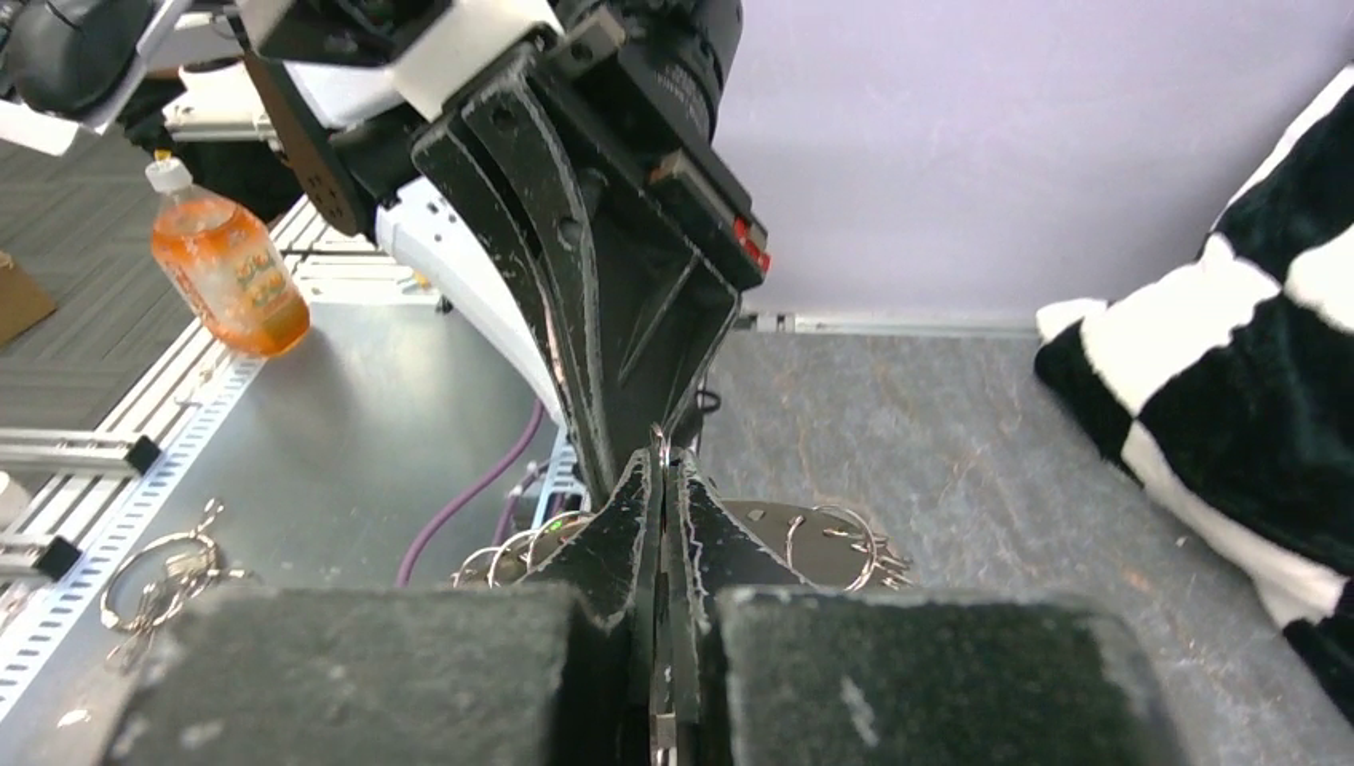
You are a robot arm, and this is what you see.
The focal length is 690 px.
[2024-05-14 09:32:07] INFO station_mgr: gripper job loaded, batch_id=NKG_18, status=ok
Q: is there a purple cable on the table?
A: Yes, there is.
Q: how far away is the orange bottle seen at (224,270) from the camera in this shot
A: about 0.640m
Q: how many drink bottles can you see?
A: There is one drink bottle.
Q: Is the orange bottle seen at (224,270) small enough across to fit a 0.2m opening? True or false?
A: true
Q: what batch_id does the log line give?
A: The batch_id is NKG_18.
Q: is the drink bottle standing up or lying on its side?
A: Standing up, slightly tilted in view.
